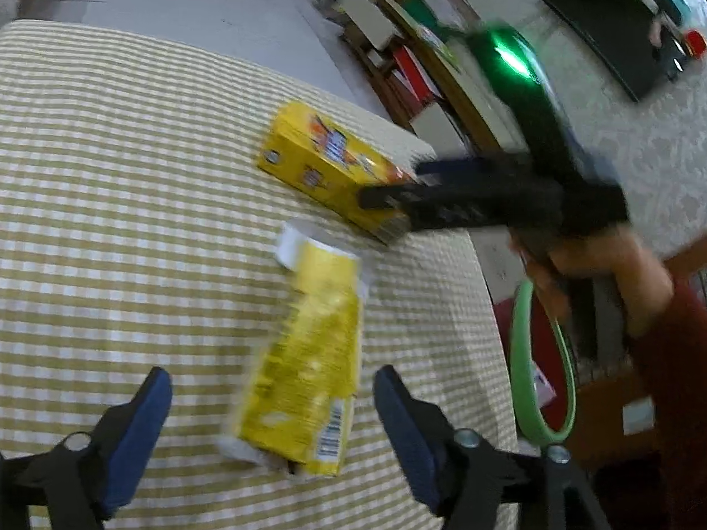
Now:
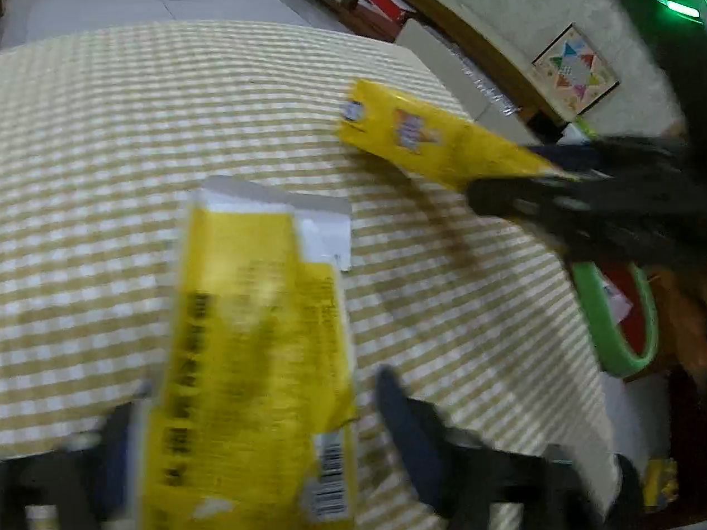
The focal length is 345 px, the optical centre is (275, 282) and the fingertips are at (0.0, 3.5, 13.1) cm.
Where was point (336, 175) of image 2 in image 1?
[355, 236]
